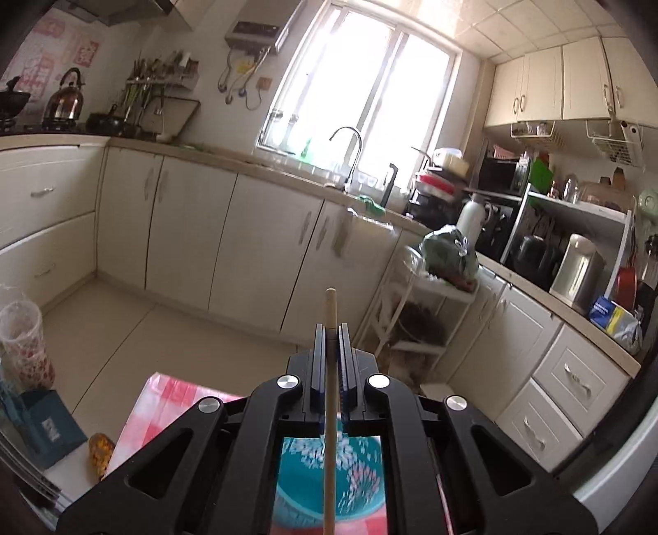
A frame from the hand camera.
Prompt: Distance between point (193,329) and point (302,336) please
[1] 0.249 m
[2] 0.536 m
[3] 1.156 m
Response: [2]

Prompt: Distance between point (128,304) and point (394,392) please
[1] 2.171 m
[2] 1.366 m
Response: [2]

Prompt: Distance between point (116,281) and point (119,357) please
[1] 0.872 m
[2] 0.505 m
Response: [2]

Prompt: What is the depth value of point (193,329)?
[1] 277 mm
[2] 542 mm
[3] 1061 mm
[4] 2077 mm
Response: [3]

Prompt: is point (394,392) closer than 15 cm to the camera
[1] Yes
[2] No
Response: [1]

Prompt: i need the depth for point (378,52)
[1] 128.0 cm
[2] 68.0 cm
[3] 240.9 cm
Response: [1]

